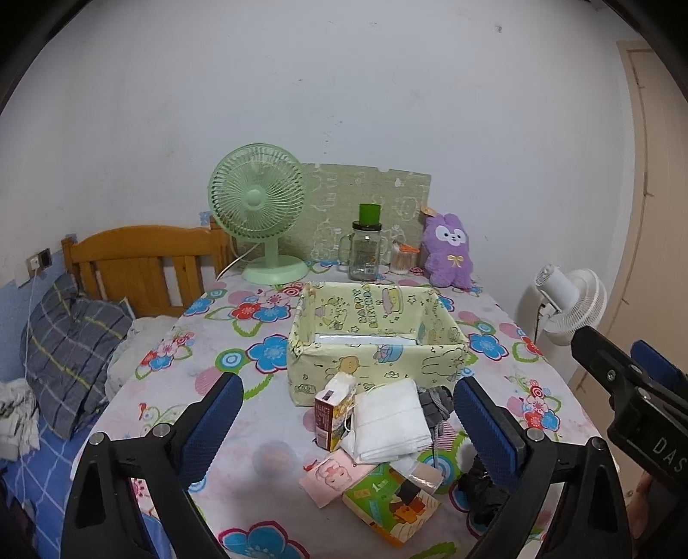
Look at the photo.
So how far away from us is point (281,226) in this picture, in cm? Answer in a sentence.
The distance from the camera to point (281,226) is 53.2 centimeters.

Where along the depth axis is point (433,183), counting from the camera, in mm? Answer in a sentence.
The z-distance from the camera to point (433,183) is 676 millimeters.

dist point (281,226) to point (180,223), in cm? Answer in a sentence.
As the crow flies, point (281,226) to point (180,223) is 43.5 centimeters.

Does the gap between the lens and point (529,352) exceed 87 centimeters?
no

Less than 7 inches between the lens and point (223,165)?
no

